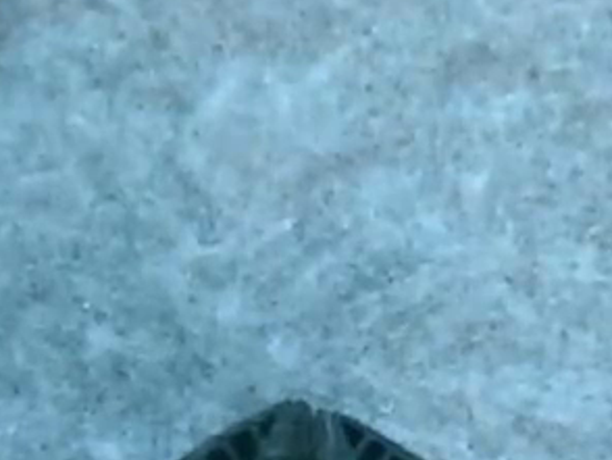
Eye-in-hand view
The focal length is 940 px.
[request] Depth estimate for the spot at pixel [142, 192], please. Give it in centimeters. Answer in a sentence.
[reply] The estimated depth of the spot at pixel [142, 192] from the camera is 14.5 centimeters.
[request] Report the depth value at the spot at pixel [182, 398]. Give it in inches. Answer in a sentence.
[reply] From where the picture was taken, the spot at pixel [182, 398] is about 5.5 inches away.
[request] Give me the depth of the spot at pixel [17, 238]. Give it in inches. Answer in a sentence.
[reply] The spot at pixel [17, 238] sits 5.8 inches from the camera.
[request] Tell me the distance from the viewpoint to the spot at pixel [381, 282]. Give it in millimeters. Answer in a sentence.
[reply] Along the camera's viewing axis, the spot at pixel [381, 282] is 138 millimeters out.
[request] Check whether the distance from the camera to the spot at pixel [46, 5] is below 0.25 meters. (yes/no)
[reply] Yes.
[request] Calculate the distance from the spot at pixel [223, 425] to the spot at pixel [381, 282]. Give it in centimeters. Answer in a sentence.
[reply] Taking depth into account, the spot at pixel [223, 425] and the spot at pixel [381, 282] are 3.1 centimeters apart.
